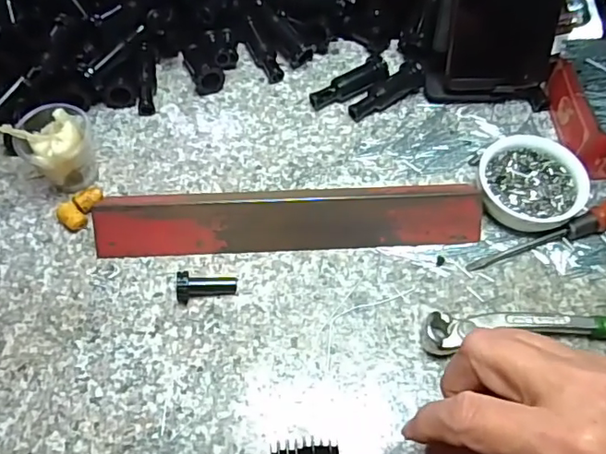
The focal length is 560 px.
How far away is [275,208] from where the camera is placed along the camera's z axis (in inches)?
14.91

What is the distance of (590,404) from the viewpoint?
0.622ft

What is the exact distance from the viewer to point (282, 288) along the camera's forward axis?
14.44 inches

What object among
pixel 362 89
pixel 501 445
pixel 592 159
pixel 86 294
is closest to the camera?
pixel 501 445

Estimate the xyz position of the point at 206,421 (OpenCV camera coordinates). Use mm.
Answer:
(-56, 112, 322)

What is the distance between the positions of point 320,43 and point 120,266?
248mm

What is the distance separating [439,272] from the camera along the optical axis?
0.375 m

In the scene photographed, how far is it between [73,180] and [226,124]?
4.85 inches

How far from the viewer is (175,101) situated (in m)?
0.456

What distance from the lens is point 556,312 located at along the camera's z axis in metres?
0.360

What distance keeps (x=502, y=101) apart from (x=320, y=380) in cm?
27.9

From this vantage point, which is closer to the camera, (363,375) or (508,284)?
(363,375)

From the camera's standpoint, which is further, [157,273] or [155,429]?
[157,273]

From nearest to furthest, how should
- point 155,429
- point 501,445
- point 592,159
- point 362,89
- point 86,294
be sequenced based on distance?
point 501,445
point 155,429
point 86,294
point 592,159
point 362,89

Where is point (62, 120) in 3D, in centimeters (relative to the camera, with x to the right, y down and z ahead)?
(-16.1, -7.1, 37.1)

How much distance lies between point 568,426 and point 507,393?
0.097ft

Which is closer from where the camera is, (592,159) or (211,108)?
(592,159)

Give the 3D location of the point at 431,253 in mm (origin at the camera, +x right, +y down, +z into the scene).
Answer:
(89, 18, 384)

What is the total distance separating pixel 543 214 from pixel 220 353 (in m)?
0.235

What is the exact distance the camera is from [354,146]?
17.03 inches

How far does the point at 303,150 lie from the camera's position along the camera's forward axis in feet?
1.408

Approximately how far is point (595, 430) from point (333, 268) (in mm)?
210

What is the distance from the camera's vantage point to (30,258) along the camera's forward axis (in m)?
0.377
